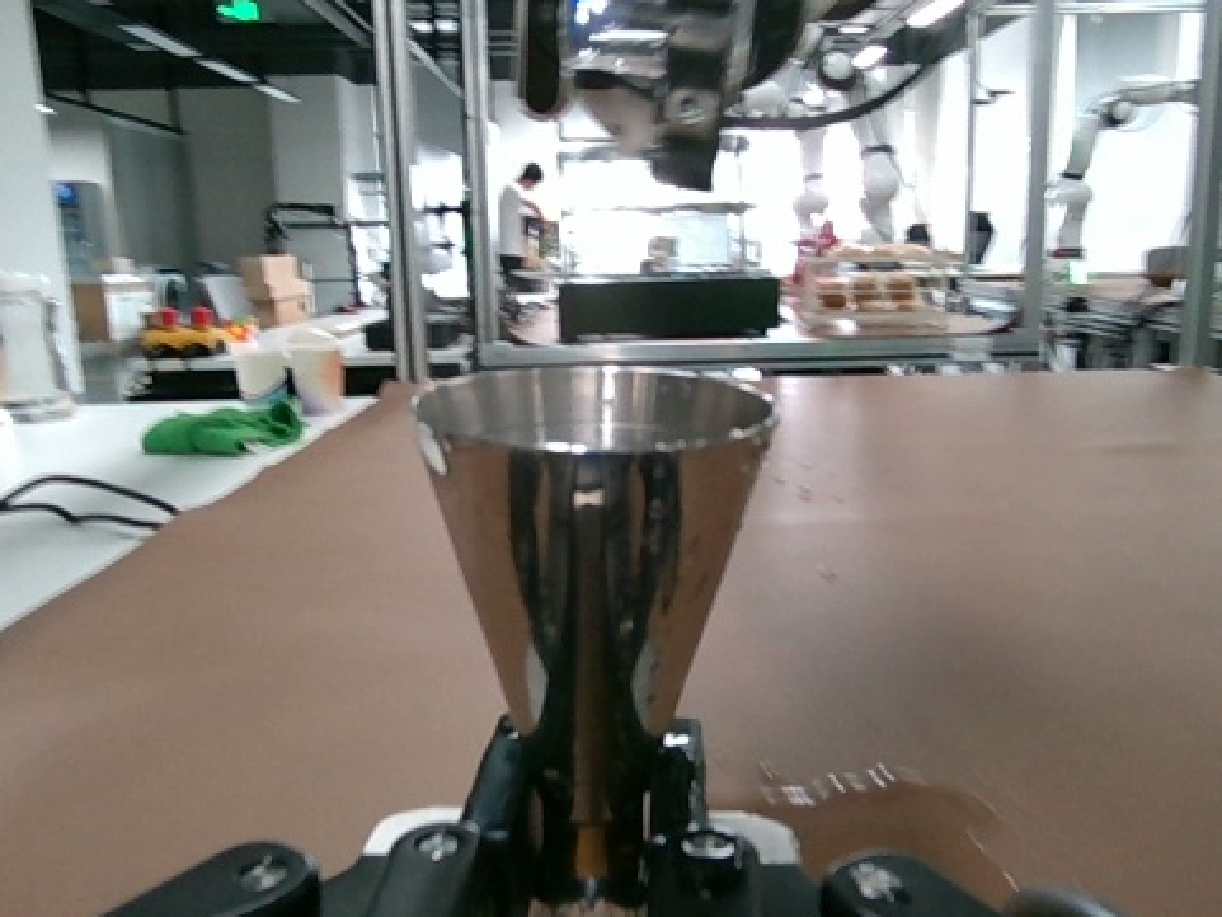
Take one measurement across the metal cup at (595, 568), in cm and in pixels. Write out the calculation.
Actual size ≈ 7.2 cm
Endpoints: (595, 369), (595, 890)
Apparent size = 890 - 369 = 521 px
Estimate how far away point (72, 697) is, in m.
0.46
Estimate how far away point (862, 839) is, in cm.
33.8
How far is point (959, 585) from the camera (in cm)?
58.2
